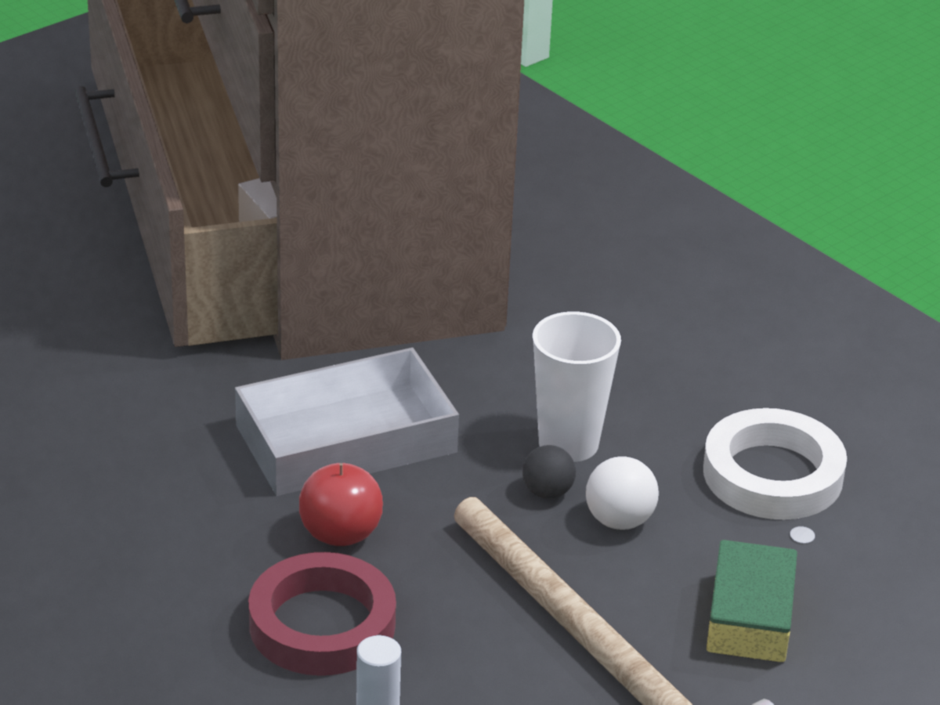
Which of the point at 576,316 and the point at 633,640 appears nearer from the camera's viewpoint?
the point at 633,640

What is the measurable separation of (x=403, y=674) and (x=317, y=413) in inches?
12.35

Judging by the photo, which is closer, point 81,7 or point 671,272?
point 671,272

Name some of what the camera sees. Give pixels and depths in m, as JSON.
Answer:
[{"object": "cup", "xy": [573, 380], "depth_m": 1.938}, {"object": "ball", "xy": [549, 471], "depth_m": 1.932}]

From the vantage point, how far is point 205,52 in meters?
2.468

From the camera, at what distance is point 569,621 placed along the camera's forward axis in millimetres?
1817

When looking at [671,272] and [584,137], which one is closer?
[671,272]

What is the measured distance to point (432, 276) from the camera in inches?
82.16

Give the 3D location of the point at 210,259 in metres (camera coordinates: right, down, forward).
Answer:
(-0.216, -0.077, 2.041)

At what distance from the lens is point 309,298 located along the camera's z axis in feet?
6.777

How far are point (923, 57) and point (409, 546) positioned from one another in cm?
274.8

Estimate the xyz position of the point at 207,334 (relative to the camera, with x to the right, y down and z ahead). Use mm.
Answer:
(-223, -16, 2085)

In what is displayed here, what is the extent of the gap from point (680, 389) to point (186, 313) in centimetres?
42.3

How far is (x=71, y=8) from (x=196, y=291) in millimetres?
2517

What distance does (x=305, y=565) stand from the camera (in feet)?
6.062

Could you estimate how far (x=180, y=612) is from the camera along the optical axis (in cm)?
183.7

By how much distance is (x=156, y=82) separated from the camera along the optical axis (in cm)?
243.4

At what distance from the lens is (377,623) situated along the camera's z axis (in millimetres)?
1800
